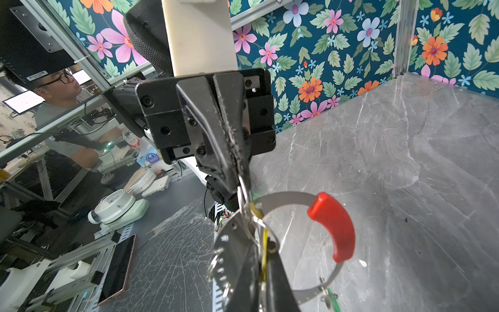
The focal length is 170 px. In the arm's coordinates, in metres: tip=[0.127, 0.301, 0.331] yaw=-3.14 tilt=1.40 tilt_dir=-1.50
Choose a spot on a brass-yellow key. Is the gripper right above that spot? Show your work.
Brass-yellow key: pixel (264, 243)
Spot straight below the gripper: below the picture
Offset right in the picture: about 0.007 m
Offset up in the picture: about -0.004 m
Picture right, in the arm's axes = (cos(yaw), sin(yaw)) = (cos(-3.14), sin(-3.14)) = (-1.000, -0.002)
Picture up, in the arm's axes = (-sin(yaw), cos(yaw)) = (0.002, -1.000)
Move = offset right * picture right + offset up * picture up = 0.007 * (-1.000, -0.002) + (-0.004) * (0.002, -1.000) = (-0.007, 0.004) m
New position = tip + move = (0.127, 0.301) + (-0.007, 0.004) = (0.120, 0.305) m
Distance to move = sqrt((-0.007)^2 + 0.004^2) = 0.008 m
Lined up (within 0.02 m)? 0.008 < 0.02, so yes
